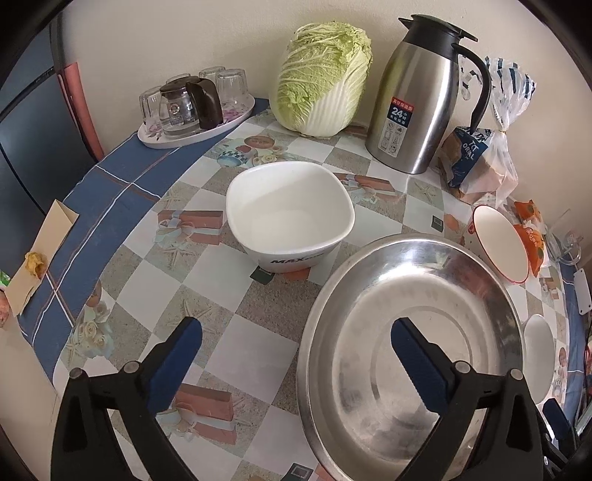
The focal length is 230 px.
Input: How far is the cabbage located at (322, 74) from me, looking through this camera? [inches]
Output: about 9.2 in
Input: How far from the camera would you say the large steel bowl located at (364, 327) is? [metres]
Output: about 0.170 m
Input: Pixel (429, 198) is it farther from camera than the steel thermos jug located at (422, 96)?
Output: yes
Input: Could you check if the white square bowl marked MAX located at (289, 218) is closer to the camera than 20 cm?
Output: no
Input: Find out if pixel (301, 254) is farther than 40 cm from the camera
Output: no
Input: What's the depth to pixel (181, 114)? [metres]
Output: about 0.313 m
